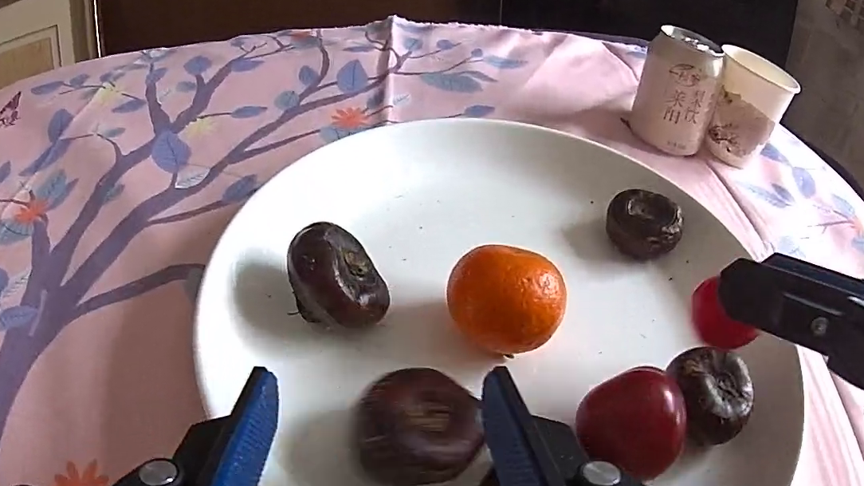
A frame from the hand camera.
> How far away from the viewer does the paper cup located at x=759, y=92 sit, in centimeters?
about 26.4 cm
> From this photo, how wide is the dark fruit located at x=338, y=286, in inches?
about 1.3 in
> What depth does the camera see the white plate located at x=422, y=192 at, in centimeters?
about 25.3 cm
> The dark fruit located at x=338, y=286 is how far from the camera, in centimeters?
about 17.5 cm
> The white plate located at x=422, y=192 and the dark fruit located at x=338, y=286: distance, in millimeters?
about 97 mm
